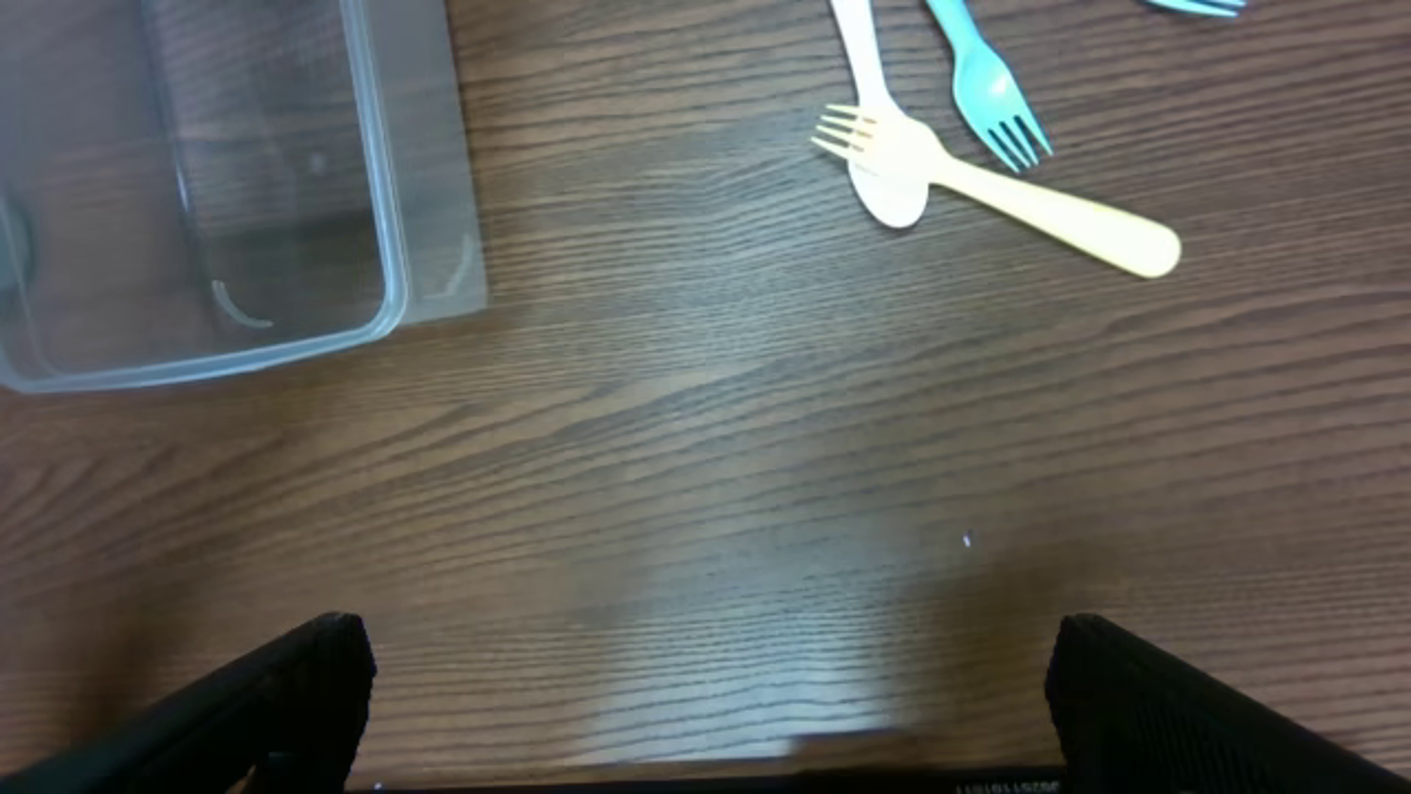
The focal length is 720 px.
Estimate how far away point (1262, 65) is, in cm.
28.6
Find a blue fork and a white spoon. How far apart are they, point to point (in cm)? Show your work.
Blue fork: at (982, 78), depth ≈ 29.6 cm
White spoon: at (871, 100), depth ≈ 30.2 cm
Difference in the image plane ≈ 4.5 cm
Depth difference = 30.2 − 29.6 = 0.6 cm
Total distance = √(difference in the image plane² + depth difference²) = √(4.5² + 0.6²) = 4.5 cm
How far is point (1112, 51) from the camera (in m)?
0.295
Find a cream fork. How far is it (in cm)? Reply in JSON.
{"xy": [1037, 204], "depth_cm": 29.7}
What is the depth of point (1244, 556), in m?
0.307
